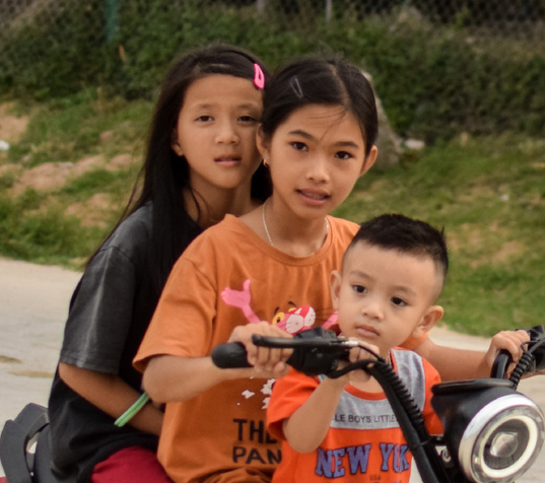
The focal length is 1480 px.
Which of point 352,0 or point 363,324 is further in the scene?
point 352,0

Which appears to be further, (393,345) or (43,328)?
(43,328)

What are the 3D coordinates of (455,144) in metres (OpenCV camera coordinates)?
(1.46, -0.77, 11.87)

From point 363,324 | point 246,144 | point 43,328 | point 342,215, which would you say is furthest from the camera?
point 342,215

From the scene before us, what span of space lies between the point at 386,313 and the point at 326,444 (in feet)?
0.79

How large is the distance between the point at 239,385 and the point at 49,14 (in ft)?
38.9

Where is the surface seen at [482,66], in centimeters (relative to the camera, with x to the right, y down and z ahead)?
(168, -140, 1189)

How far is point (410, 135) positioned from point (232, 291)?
980 centimetres

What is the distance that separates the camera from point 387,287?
2115 mm

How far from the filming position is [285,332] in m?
2.25

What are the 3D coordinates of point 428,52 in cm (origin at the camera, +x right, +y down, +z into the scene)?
(126, -152, 1200)

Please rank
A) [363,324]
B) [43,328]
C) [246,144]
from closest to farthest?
[363,324] < [246,144] < [43,328]

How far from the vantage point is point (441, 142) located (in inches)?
471

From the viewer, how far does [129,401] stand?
2470mm

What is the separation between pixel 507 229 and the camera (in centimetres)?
1061

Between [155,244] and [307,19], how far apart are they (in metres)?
10.4

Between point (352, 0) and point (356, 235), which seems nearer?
point (356, 235)

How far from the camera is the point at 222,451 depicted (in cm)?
237

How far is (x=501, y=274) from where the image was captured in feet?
32.7

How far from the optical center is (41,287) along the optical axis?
9535 millimetres

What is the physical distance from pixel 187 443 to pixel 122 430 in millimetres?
154

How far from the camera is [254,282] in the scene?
2.41 meters

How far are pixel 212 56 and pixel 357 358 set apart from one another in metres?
0.87
